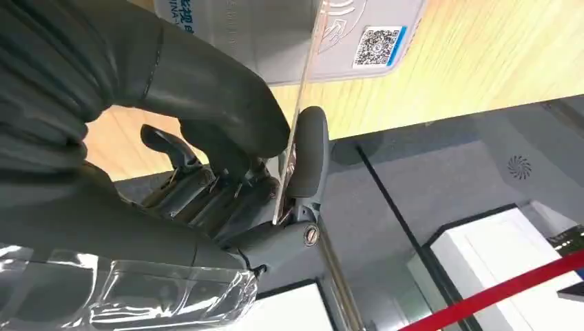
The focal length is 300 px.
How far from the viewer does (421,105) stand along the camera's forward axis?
9.63 inches

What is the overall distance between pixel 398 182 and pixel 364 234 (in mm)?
662

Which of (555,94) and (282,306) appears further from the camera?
(282,306)

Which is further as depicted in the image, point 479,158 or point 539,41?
point 479,158

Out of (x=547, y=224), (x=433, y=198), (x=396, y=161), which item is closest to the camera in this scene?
(x=396, y=161)

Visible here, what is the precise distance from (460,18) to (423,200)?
238.1 centimetres

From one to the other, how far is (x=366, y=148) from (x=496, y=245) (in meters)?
2.306

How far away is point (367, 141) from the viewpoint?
4.968 ft

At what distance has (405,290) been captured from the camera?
3641mm

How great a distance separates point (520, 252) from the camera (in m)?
2.891

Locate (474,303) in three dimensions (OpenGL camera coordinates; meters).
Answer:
(0.599, -0.449, -0.974)

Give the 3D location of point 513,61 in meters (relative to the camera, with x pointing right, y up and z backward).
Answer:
(0.177, 0.085, -0.236)

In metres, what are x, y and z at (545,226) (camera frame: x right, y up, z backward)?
(2.688, -0.626, -3.142)

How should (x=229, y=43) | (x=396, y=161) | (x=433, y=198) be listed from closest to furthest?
(x=229, y=43) → (x=396, y=161) → (x=433, y=198)

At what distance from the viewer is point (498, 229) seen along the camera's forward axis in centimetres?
301.3

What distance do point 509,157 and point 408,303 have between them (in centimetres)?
309.9

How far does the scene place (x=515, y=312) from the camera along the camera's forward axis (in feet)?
8.490

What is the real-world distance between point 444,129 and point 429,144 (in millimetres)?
119

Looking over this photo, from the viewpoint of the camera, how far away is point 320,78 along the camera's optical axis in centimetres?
15.7

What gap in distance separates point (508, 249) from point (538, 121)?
2.390 metres

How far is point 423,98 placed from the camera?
0.785 feet

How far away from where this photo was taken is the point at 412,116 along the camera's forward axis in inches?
9.93

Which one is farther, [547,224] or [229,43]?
[547,224]
